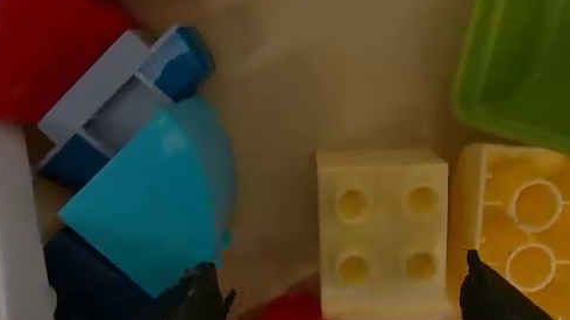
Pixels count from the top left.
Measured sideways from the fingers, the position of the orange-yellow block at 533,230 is 0.049 m right.
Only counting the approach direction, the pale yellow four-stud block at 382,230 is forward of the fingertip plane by 0.020 m.
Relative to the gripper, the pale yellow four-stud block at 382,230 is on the right.
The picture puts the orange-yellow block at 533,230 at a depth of 0.114 m.
